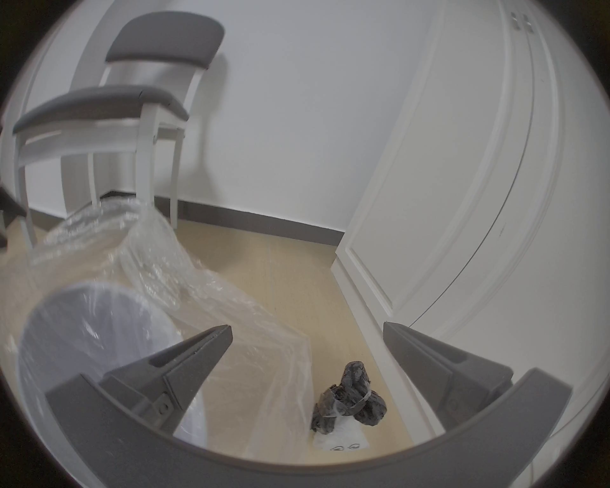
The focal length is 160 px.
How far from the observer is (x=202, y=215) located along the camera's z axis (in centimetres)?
65.1

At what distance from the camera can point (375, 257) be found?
18.13 inches

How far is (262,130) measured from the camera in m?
0.54

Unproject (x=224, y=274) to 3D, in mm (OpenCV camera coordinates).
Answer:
(-257, 94, 487)

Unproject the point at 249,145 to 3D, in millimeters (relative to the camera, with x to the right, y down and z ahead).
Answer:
(-213, -382, 558)

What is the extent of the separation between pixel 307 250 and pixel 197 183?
1.871 ft

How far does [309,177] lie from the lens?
0.69 meters

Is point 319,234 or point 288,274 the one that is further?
point 319,234

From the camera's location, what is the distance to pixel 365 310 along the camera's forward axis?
471 mm

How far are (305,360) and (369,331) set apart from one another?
21.2 cm

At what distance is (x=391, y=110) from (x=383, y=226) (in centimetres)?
59.5

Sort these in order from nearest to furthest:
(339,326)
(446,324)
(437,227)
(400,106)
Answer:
(446,324) < (437,227) < (339,326) < (400,106)

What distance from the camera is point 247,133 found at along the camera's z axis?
528mm

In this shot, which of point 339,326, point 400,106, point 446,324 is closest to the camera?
point 446,324

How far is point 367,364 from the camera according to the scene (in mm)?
377

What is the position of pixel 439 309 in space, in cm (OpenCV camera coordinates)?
(26.7, 12.8, 25.7)

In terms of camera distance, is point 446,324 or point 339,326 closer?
point 446,324

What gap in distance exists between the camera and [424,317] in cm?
28.5

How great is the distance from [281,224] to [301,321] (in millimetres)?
472

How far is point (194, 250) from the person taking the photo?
52.0 centimetres

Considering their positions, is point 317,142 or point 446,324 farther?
point 317,142

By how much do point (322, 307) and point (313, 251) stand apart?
0.33m

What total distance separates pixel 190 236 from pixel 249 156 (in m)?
0.39
